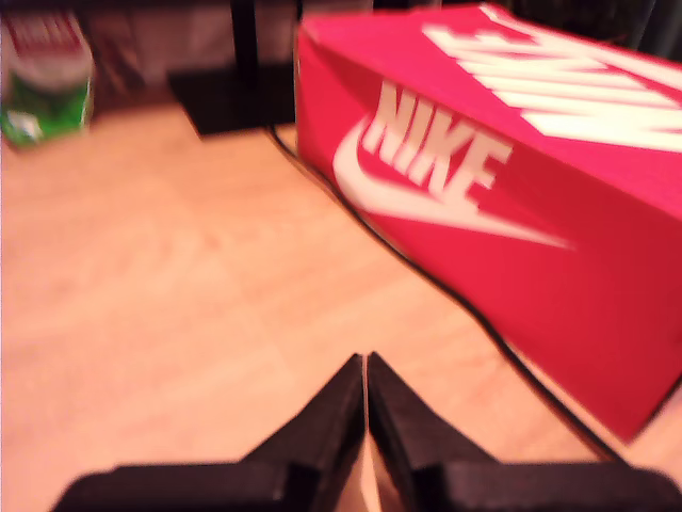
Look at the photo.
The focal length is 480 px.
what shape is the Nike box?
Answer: A rectangular box
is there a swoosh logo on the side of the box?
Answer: Yes, there's a swoosh on the side of the box.
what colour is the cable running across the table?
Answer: The cable is black.
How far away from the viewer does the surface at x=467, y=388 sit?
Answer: 253 mm
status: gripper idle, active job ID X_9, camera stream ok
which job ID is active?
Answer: Job ID X_9
